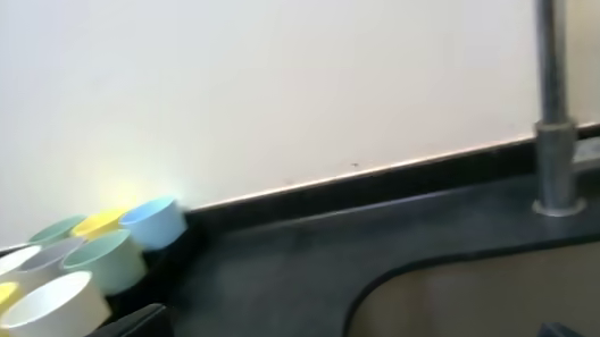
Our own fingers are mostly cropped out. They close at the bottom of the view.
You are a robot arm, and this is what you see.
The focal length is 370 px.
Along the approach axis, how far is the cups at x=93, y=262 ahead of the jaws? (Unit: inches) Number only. 10
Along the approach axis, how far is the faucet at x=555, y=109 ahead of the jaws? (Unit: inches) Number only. 11
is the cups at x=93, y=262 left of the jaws yep
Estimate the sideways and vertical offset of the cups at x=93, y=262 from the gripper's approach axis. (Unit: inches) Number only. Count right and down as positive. [-11, 7]
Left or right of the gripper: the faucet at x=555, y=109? right
